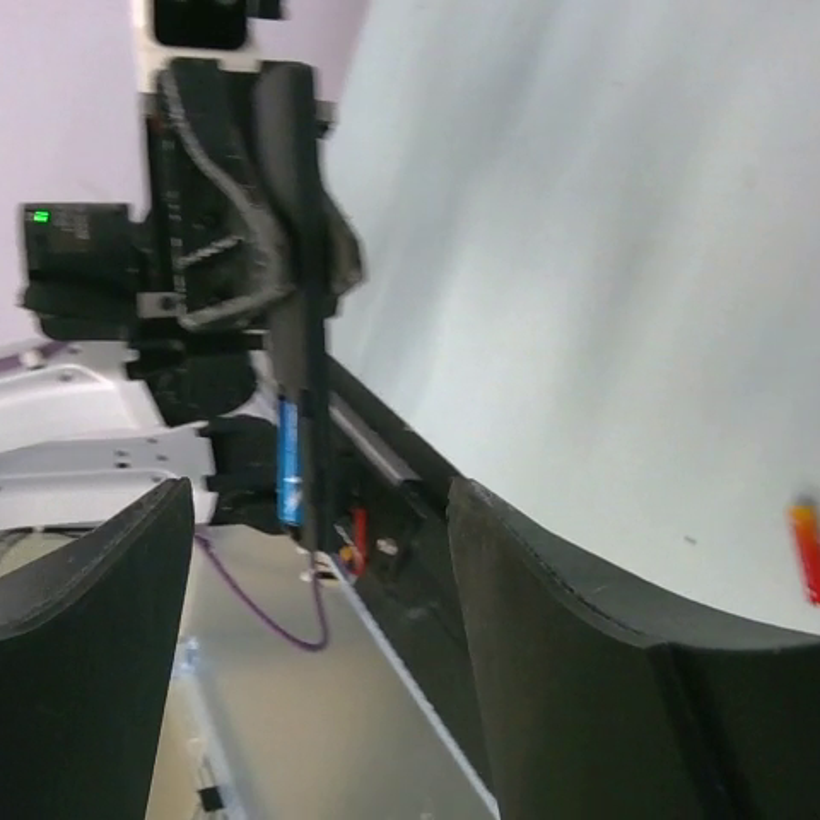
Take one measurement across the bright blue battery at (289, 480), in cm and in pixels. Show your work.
Actual size ~ 4.2 cm
Opposite edges: (289, 402), (289, 525)
Apparent size = 525 - 402 = 123 px
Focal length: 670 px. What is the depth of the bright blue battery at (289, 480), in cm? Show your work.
Depth = focal length * actual size / apparent size = 670 * 4.2 / 123 = 22.9 cm
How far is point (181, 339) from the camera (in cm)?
34.7
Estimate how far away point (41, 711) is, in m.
0.069
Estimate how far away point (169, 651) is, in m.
0.124
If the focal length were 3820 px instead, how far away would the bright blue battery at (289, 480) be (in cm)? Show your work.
Depth = focal length * actual size / apparent size = 3820 * 4.2 / 123 = 130.4 cm
